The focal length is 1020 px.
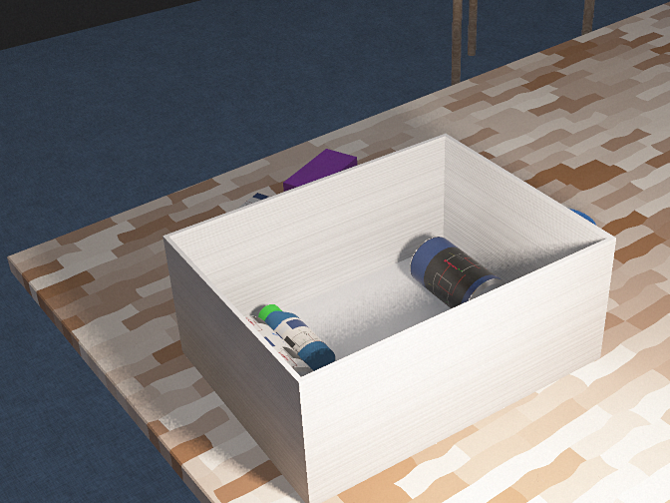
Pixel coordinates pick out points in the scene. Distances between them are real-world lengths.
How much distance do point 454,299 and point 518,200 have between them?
0.143m

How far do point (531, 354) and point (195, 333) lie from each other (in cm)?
37.9

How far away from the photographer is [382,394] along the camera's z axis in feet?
3.307

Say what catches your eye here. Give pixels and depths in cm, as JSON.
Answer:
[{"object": "bottle", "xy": [298, 336], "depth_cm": 117.8}, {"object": "can", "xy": [451, 272], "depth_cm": 124.5}]

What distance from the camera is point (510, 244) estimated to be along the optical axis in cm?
126.5

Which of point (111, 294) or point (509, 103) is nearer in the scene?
point (111, 294)

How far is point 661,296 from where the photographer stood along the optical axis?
1288 millimetres

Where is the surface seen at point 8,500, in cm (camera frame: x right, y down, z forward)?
(-62.0, 47.3, 193.1)

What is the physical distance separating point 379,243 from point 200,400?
0.325 metres

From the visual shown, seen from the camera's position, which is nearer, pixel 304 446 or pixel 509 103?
pixel 304 446

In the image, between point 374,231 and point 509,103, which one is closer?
point 374,231

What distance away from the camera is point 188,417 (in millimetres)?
1147

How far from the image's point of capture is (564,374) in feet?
3.848

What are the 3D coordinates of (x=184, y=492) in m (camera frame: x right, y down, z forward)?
(-0.284, 0.456, 1.927)

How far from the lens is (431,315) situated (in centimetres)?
127.3

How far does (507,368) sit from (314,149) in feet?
2.144

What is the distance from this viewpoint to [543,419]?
1119mm

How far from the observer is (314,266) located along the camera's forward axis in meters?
1.290
